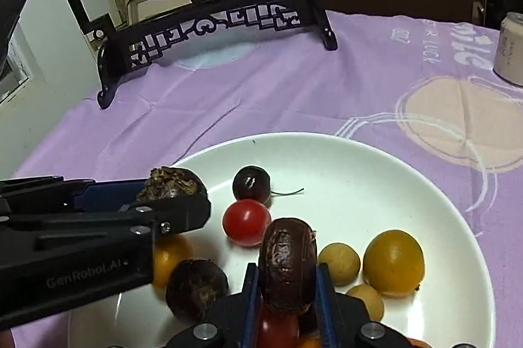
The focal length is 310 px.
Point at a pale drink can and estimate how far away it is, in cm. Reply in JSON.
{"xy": [517, 49], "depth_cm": 27.7}
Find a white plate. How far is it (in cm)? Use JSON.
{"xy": [441, 202], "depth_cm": 17.7}
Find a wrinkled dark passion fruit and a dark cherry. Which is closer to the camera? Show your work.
Wrinkled dark passion fruit: pixel (171, 182), depth ≈ 16.2 cm
Dark cherry: pixel (251, 184), depth ≈ 21.3 cm
Depths: 16.2 < 21.3
Answer: wrinkled dark passion fruit
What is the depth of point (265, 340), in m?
0.126
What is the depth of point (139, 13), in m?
1.134
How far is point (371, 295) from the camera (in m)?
0.153
